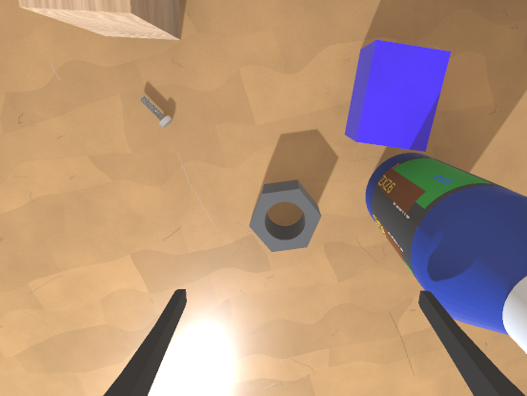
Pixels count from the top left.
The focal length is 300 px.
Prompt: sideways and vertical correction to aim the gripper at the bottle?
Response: Shift it 6.0 cm right and 1.9 cm up.

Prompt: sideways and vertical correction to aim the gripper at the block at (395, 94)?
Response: Shift it 5.1 cm right and 7.1 cm up.

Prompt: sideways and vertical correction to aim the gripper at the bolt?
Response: Shift it 8.3 cm left and 6.0 cm up.

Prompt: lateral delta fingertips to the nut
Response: 0.4 cm left, more or less.

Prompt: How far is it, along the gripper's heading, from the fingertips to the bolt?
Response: Still 9.0 cm.

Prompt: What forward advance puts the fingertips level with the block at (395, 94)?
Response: 6.3 cm more.

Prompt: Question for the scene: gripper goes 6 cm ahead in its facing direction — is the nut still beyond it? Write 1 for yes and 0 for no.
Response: 1

